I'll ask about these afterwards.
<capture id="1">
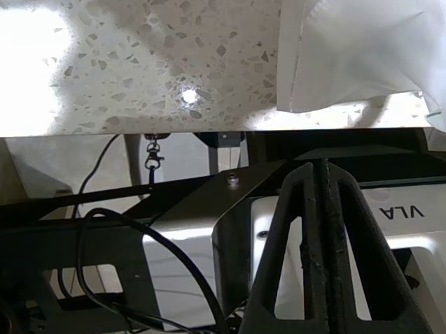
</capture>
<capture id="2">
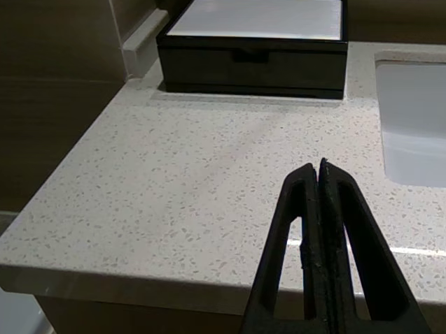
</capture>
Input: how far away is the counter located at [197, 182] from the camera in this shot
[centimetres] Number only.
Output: 43.1
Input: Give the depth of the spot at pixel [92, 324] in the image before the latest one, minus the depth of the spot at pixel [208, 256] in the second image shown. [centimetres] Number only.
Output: 7.0
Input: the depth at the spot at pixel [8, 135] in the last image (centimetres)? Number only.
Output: 73.4
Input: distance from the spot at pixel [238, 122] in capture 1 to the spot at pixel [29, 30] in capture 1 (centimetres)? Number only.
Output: 8.3
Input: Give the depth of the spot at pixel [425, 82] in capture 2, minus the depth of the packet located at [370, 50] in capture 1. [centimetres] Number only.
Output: 49.4
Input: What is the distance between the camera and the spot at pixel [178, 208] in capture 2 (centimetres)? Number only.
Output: 40.5
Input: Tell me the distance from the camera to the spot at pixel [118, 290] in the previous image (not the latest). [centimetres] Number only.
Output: 40.7
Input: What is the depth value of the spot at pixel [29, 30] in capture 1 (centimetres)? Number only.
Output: 16.9
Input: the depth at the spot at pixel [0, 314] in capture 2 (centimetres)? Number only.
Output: 61.2
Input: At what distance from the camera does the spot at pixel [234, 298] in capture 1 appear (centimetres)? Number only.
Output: 41.0
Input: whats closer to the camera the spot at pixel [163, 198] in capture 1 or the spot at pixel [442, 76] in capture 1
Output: spot at pixel [442, 76] in capture 1
